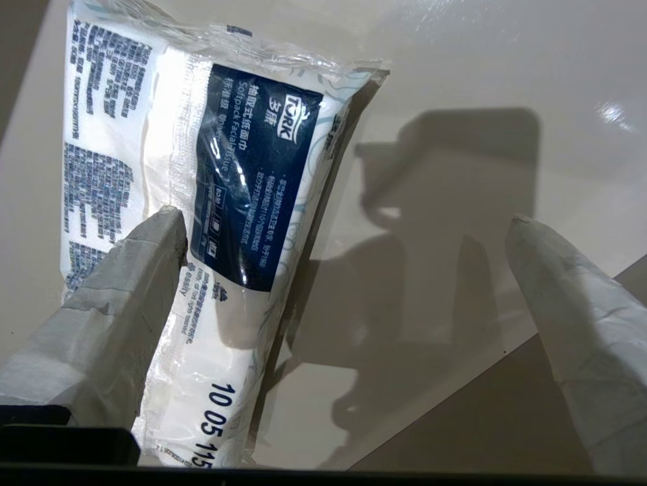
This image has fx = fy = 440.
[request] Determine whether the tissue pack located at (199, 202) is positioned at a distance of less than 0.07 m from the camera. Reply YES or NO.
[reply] NO.
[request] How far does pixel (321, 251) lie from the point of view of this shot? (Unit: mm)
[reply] 187 mm from the camera.
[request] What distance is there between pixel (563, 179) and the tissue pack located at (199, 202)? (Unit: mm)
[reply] Somewhere around 129 mm.
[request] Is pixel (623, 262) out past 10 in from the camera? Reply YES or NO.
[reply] NO.
